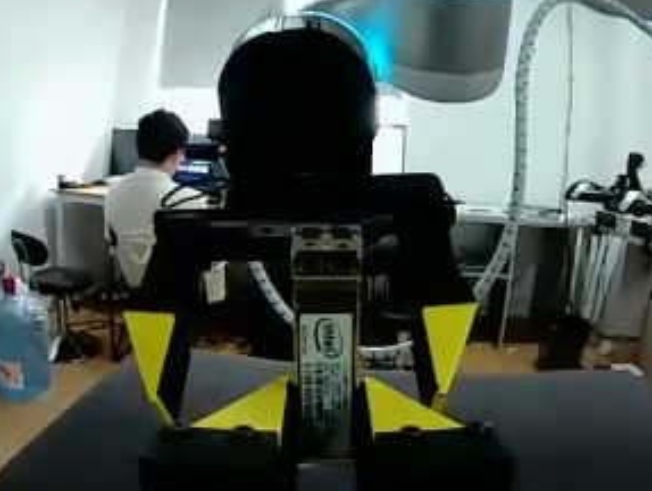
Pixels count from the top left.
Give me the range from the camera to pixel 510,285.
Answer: Approximately 2.54 metres.
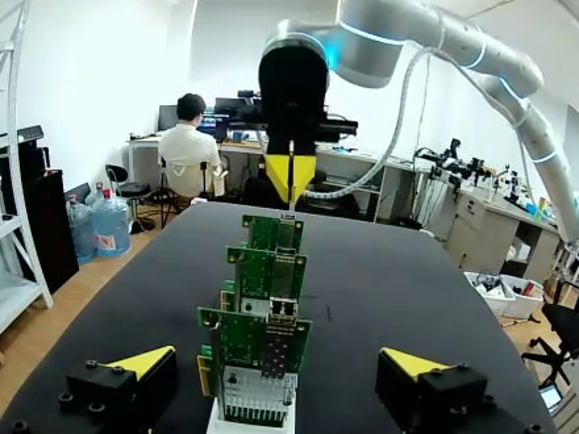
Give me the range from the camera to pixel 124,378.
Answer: Approximately 0.06 metres.
